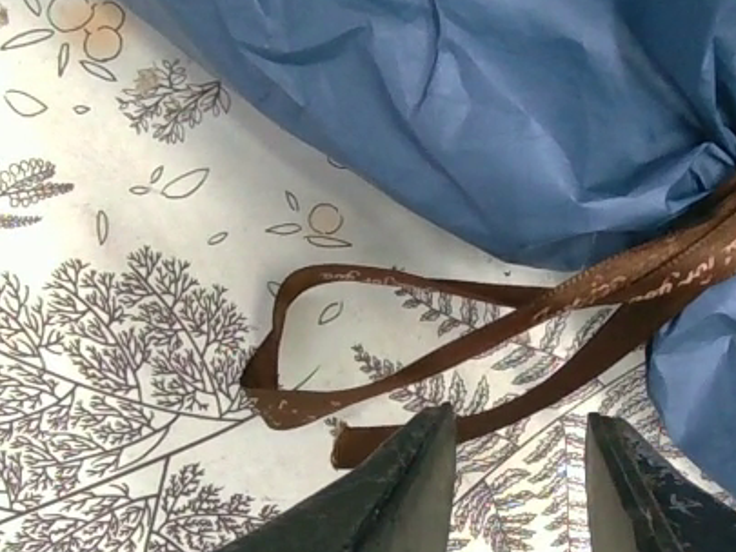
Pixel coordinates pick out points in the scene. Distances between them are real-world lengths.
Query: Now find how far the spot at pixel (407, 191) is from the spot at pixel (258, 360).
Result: ~63 mm
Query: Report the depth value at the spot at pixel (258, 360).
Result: ~186 mm
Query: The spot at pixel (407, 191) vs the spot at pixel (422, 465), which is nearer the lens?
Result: the spot at pixel (422, 465)
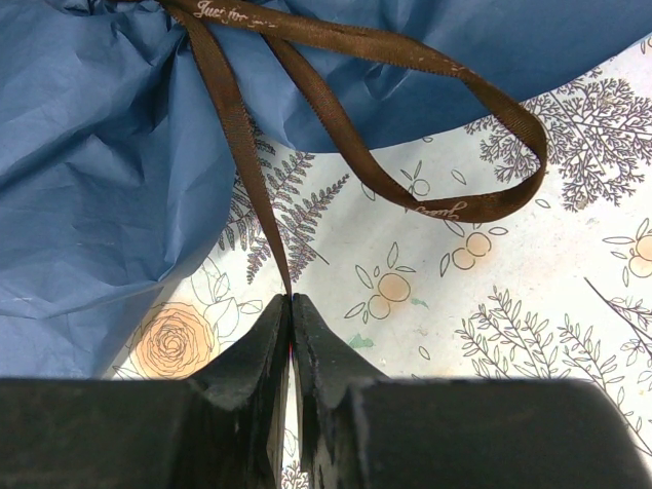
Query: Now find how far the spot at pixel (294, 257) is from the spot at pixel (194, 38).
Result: ~89 mm
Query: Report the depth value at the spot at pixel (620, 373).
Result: ~171 mm
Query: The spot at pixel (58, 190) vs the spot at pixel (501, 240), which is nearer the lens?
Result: the spot at pixel (58, 190)
